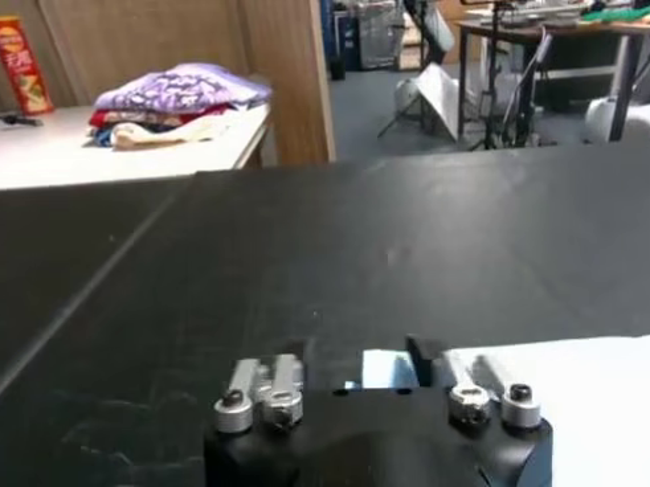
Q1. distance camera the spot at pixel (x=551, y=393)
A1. 20.9 cm.

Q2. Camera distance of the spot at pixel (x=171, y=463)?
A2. 20.8 cm.

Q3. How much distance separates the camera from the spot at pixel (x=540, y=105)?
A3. 356.5 cm.

